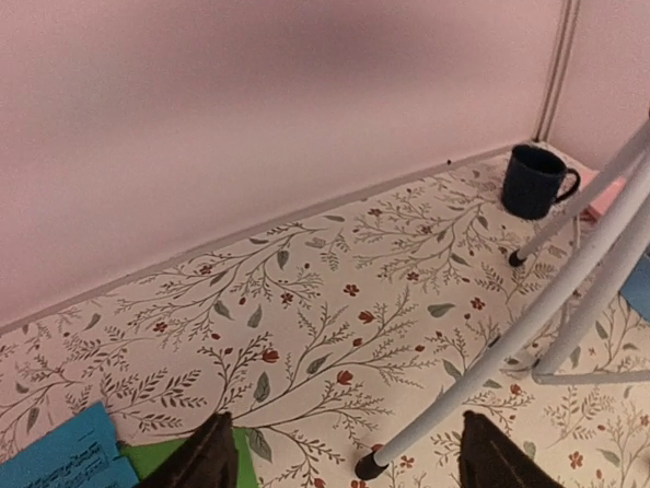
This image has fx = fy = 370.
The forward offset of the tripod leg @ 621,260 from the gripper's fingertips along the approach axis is 11.2cm.
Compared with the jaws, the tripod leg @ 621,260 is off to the right.
